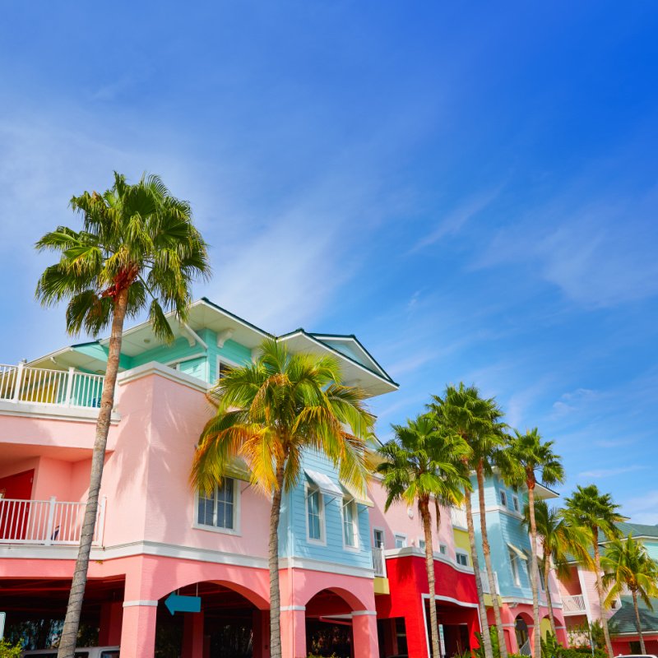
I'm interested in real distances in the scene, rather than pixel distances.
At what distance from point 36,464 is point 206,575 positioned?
567cm

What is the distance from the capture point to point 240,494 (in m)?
19.8

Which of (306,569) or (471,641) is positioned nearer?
(306,569)

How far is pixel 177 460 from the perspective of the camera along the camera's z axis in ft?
58.8

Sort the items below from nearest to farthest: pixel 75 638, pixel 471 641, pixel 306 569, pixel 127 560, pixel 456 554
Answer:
1. pixel 75 638
2. pixel 127 560
3. pixel 306 569
4. pixel 471 641
5. pixel 456 554

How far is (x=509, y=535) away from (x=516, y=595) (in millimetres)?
3793

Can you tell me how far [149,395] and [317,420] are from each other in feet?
15.1

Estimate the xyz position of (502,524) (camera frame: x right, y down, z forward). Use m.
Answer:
(10.65, 11.96, 41.06)

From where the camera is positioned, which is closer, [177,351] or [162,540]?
[162,540]

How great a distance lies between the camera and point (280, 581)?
66.8ft

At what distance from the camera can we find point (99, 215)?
55.3 ft

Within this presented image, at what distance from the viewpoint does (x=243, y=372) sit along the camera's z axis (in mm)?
17906

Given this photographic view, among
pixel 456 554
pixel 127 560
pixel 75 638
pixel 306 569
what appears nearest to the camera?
pixel 75 638

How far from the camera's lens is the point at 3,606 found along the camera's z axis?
68.8ft

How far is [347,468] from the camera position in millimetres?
17016

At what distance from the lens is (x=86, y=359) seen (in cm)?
2588

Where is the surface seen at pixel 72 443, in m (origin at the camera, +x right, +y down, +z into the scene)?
(-6.81, 3.05, 17.83)

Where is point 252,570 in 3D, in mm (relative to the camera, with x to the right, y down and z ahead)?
(-2205, 6921, 19234)

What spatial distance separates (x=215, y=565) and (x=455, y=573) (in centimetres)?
1462

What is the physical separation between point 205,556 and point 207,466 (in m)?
2.36

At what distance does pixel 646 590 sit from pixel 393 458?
90.2 ft

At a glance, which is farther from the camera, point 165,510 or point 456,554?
point 456,554

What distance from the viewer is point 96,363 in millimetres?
26219
